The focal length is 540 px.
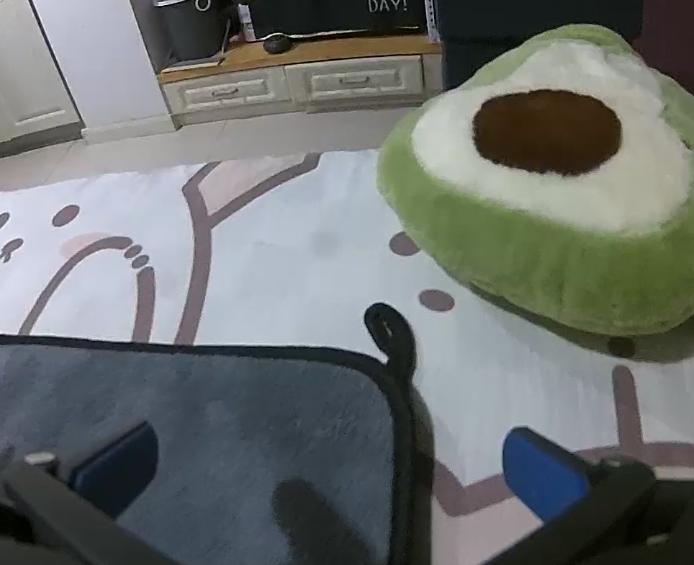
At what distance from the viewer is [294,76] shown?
6.061 feet

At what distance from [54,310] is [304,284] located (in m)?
0.165

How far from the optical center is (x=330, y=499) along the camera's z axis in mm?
193

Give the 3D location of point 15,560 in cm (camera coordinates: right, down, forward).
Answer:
(-4.2, 3.5, 5.1)

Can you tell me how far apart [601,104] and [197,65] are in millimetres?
1941

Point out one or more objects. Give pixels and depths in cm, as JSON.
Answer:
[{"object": "green avocado plush cushion", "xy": [562, 176], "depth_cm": 19.7}]

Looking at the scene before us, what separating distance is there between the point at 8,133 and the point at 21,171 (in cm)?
26.9

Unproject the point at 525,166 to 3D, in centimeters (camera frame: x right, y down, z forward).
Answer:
(7.2, -4.8, 20.6)

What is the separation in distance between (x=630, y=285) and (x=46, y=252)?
36.7cm

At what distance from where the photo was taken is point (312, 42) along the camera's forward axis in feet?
6.019

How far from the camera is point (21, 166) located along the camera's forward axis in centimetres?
212.5

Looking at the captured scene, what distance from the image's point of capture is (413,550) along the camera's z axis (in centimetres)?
17.9

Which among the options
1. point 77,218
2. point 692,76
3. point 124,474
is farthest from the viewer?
point 692,76

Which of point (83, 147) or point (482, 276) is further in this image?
point (83, 147)

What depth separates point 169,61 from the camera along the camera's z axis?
193.5 centimetres

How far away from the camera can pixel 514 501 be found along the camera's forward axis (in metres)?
0.192

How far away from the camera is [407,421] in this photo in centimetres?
21.1

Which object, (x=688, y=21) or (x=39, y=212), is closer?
(x=39, y=212)
